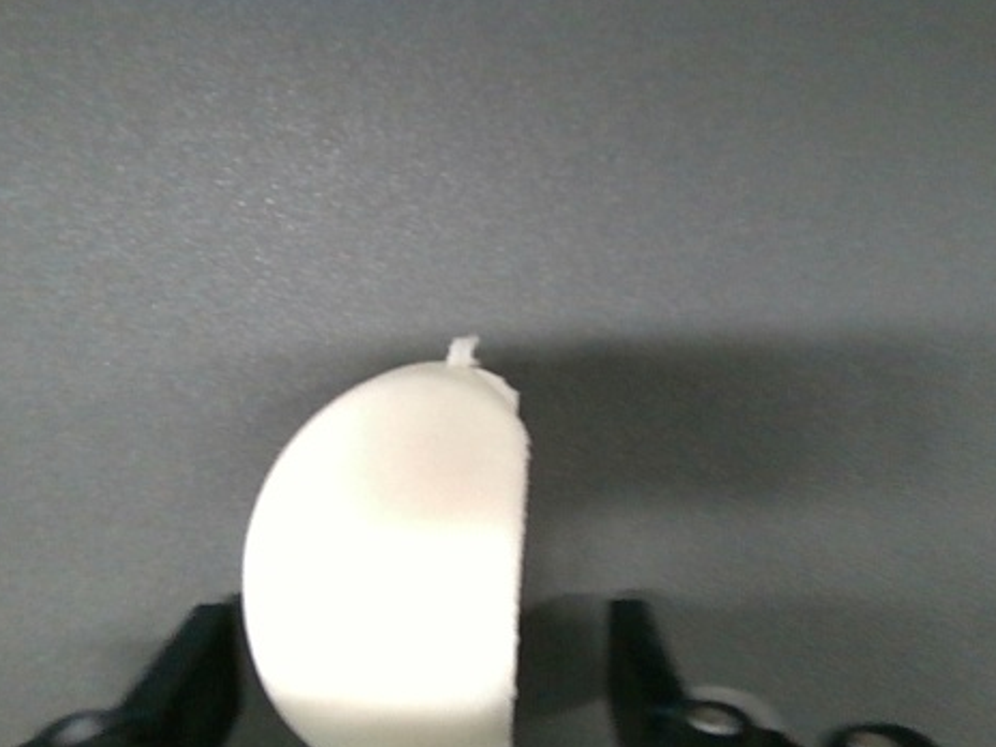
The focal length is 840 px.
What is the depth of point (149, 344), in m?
0.15
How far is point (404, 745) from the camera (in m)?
0.11
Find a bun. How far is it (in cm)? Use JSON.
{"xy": [389, 574], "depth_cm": 10.7}
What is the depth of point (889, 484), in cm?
15.4
